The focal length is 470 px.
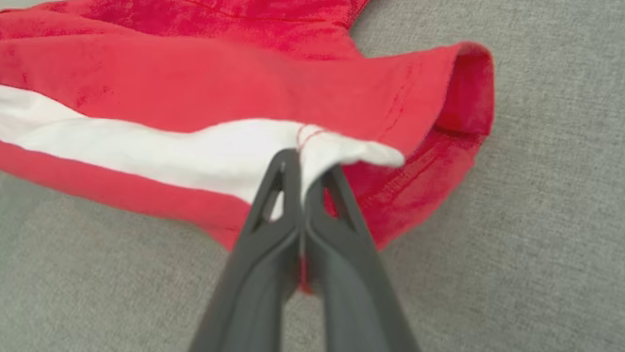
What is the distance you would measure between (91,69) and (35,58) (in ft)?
0.126

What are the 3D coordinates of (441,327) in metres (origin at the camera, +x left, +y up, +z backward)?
(-0.049, -0.057, -0.187)

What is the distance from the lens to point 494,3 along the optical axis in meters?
0.237

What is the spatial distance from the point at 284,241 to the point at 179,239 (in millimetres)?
186

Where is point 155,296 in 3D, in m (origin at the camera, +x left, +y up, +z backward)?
(0.082, -0.063, -0.247)

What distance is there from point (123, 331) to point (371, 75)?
18.9cm

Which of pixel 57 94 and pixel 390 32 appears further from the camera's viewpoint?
pixel 390 32

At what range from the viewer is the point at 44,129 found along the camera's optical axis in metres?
0.210

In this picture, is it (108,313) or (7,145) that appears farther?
(108,313)

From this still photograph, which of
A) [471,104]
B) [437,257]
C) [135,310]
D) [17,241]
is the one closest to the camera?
[471,104]

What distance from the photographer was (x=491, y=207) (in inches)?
7.73

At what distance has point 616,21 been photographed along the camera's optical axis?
8.23 inches

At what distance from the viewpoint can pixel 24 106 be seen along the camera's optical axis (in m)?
0.224

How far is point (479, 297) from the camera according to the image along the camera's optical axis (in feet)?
0.610

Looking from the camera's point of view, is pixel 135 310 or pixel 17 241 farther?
pixel 17 241

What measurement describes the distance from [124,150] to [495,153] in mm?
152

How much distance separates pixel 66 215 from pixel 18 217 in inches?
2.12

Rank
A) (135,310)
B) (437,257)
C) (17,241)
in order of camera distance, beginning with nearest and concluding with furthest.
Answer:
1. (437,257)
2. (135,310)
3. (17,241)

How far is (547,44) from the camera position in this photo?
21.6cm

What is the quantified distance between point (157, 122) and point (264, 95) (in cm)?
5.3

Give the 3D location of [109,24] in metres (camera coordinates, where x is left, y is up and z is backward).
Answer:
(0.113, 0.085, -0.247)

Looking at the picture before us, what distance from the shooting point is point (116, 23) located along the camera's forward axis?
0.275 metres

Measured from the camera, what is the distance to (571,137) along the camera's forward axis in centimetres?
19.5
